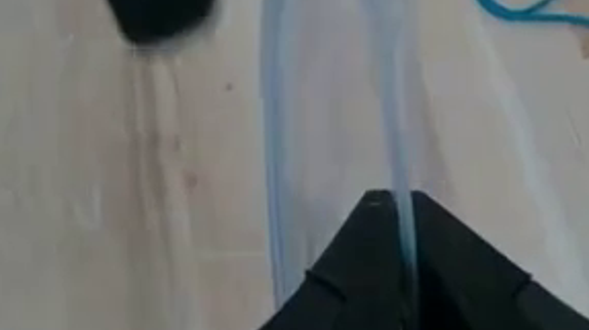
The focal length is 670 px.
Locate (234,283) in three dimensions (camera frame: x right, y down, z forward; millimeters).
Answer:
(-21, 42, 245)

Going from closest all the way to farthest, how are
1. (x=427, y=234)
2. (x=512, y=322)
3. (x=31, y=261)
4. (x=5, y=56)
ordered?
(x=512, y=322), (x=427, y=234), (x=31, y=261), (x=5, y=56)

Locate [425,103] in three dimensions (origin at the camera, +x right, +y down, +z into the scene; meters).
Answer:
(0.054, -0.025, 0.269)

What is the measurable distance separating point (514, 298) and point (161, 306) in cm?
19.0

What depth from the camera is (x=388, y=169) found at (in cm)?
26.1

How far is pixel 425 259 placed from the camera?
0.081m

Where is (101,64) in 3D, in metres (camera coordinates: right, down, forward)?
(-0.076, -0.040, 0.268)

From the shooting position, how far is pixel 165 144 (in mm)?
259

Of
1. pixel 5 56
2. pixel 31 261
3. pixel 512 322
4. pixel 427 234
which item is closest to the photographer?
pixel 512 322

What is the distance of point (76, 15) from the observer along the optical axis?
0.898ft

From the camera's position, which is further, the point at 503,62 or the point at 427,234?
the point at 503,62

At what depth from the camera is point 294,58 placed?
27.5 centimetres

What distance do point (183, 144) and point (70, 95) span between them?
48mm

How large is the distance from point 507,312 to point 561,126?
0.736 ft

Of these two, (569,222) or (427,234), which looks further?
(569,222)

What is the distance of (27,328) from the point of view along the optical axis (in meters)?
0.238

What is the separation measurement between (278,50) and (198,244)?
0.086m

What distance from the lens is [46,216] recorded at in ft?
0.818

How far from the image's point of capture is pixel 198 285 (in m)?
0.244

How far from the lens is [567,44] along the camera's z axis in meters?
0.280

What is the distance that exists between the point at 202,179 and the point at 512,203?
0.395 feet

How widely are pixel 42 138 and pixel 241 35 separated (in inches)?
3.39

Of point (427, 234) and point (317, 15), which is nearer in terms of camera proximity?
point (427, 234)
